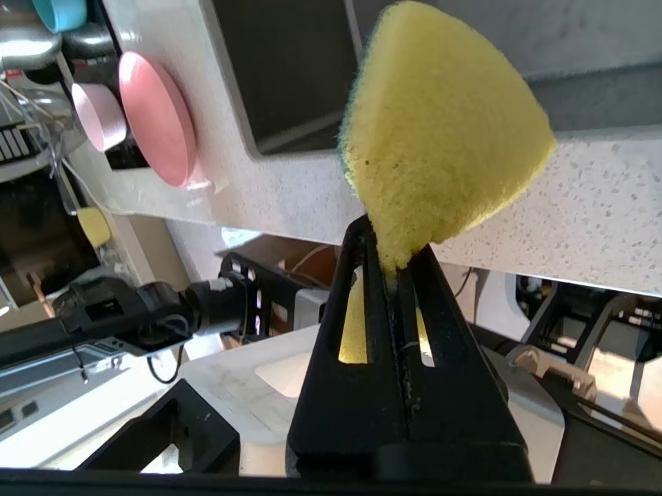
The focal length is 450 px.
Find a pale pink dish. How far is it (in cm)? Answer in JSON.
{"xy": [157, 114], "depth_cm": 67.4}
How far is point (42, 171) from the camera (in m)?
1.257
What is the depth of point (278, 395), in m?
0.359
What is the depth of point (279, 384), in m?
0.379
